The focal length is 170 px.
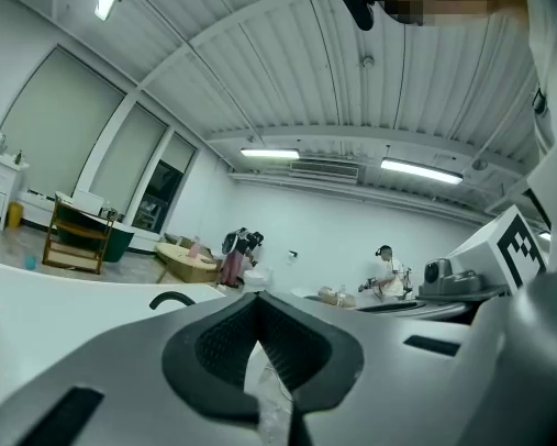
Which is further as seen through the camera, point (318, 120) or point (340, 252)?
point (340, 252)

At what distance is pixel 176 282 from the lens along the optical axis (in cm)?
213.6

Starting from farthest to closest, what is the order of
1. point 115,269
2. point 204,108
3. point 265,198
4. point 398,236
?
point 265,198
point 398,236
point 204,108
point 115,269

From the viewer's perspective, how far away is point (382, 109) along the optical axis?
1.526m

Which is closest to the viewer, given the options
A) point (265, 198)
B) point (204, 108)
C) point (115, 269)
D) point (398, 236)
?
point (115, 269)

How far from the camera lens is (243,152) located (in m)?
2.780

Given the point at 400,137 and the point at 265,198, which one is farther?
the point at 265,198

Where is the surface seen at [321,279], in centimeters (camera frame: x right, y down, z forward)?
(84.6, 110.0, 316.8)

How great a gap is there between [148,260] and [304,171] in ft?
10.740

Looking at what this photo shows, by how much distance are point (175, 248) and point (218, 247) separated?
9.313 feet

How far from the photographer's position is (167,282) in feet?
6.512

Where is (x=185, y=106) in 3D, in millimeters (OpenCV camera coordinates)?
(-1575, -2062, 2220)

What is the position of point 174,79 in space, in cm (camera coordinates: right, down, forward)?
(-145.1, -211.0, 163.2)

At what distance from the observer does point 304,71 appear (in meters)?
1.369

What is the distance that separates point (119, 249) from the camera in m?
1.631

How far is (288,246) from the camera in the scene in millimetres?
3494

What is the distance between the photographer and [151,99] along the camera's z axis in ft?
6.176

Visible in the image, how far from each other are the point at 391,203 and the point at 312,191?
1632mm

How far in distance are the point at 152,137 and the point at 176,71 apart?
128.2cm

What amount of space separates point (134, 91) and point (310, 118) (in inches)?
110.68

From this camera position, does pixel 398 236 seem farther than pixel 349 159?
Yes

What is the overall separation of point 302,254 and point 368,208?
1.625 m

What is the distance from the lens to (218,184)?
12.541 feet
